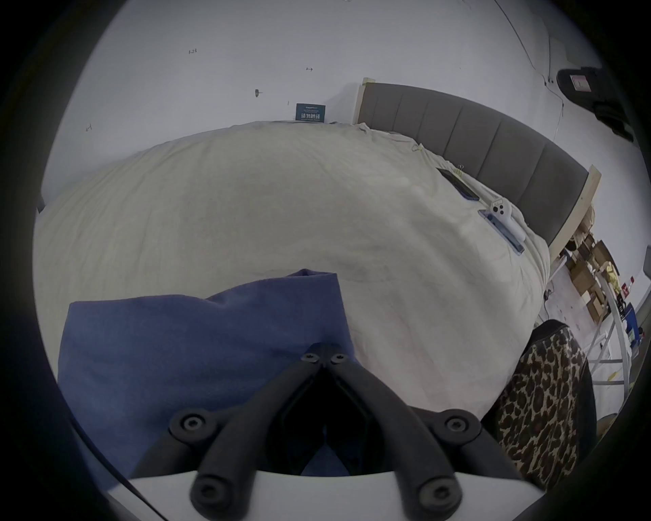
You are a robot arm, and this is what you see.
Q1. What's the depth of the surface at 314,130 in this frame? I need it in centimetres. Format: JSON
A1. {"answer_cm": 65.2}

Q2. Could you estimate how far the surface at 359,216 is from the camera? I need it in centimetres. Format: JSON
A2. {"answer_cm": 25.5}

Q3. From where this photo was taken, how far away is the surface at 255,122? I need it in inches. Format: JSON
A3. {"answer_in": 30.2}

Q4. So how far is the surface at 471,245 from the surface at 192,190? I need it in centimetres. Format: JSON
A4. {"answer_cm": 47.3}

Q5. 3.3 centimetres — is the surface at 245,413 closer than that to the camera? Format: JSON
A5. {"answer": false}

